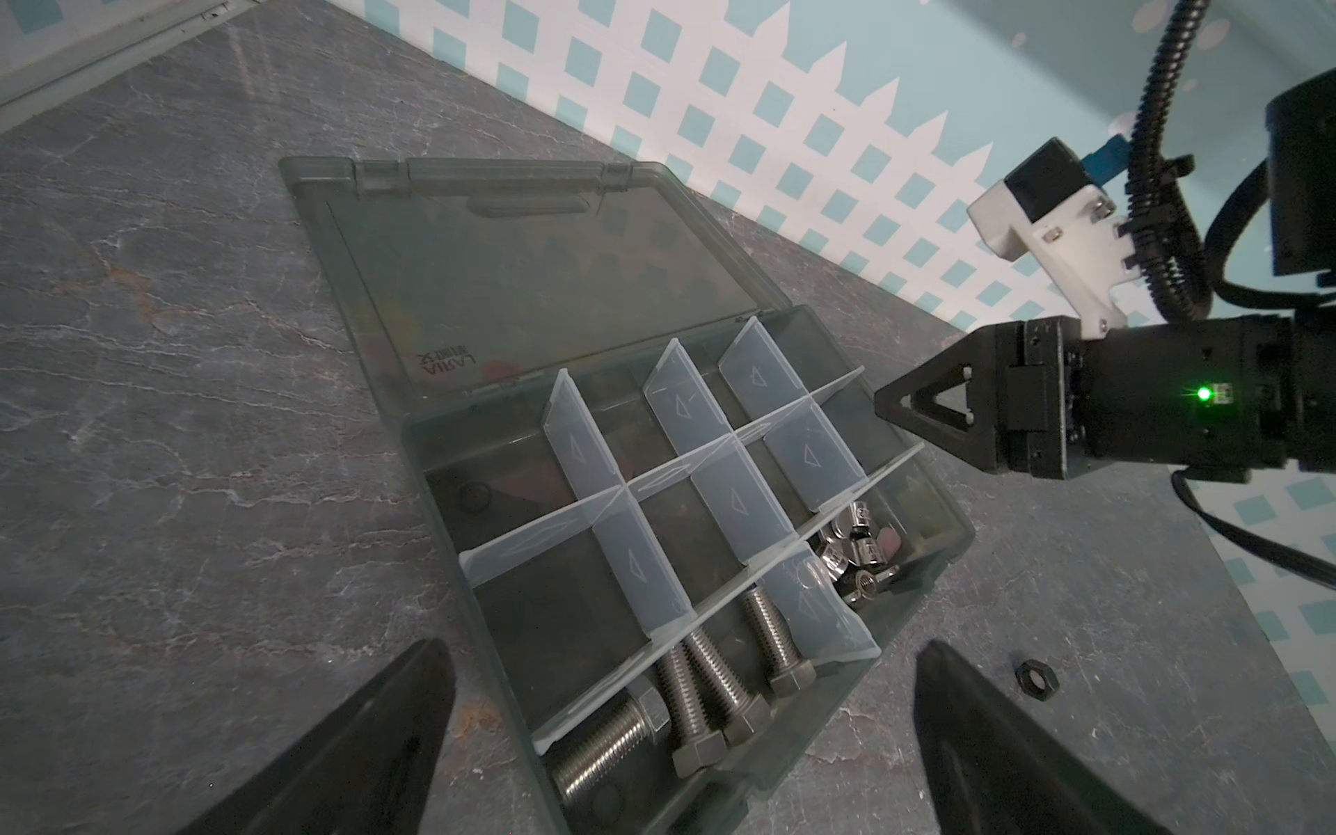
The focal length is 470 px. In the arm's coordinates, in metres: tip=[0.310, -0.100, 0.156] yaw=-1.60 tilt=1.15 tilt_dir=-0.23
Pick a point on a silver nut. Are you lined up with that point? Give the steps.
Silver nut: pixel (656, 705)
Going straight down, the gripper lands at: (562, 714)
Error right in the picture ≈ 0.047 m
Error up in the picture ≈ 0.006 m
Picture right, in the arm's axes = (cos(yaw), sin(yaw)) = (cos(-1.60), sin(-1.60)) = (-0.029, -1.000)
Picture up, in the arm's axes = (-sin(yaw), cos(yaw)) = (1.000, -0.029)
Move = error right × picture right + error up × picture up = 0.047 × (-0.029, -1.000) + 0.006 × (1.000, -0.029) = (0.005, -0.047) m
New position = tip + move = (0.310, -0.100) + (0.005, -0.047) = (0.315, -0.147) m
Distance to move = √(0.005² + (-0.047)²) = 0.047 m
Lined up (within 0.02 m)? 0.047 ≥ 0.02, so no
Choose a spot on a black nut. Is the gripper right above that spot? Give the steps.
Black nut: pixel (1037, 676)
Going straight down, the gripper lands at: (562, 714)
Error right in the picture ≈ 0.338 m
Error up in the picture ≈ 0.033 m
Picture right, in the arm's axes = (cos(yaw), sin(yaw)) = (cos(-1.60), sin(-1.60)) = (-0.029, -1.000)
Picture up, in the arm's axes = (-sin(yaw), cos(yaw)) = (1.000, -0.029)
Move = error right × picture right + error up × picture up = 0.338 × (-0.029, -1.000) + 0.033 × (1.000, -0.029) = (0.023, -0.339) m
New position = tip + move = (0.310, -0.100) + (0.023, -0.339) = (0.333, -0.439) m
Distance to move = √(0.023² + (-0.339)²) = 0.340 m
Lined up (within 0.02 m)? 0.340 ≥ 0.02, so no
